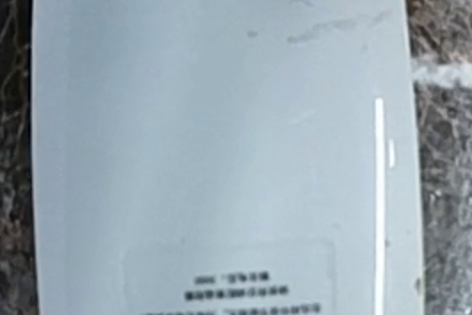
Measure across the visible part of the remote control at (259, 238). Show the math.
Actual span ≈ 5.4 cm
Edges: (33, 246), (421, 233)
Span in pixels = √((421 - 33)² + (246 - 233)²) = 388 px
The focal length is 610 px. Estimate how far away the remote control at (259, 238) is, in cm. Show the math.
Distance from the camera = focal length · actual span / span in pixels = 610 · 5.4 / 388 = 8.5 cm
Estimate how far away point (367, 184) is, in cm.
8.1
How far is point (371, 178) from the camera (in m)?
0.08
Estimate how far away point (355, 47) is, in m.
0.08
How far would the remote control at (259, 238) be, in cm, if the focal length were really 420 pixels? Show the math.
Distance from the camera = focal length · actual span / span in pixels = 420 · 5.4 / 388 = 5.8 cm
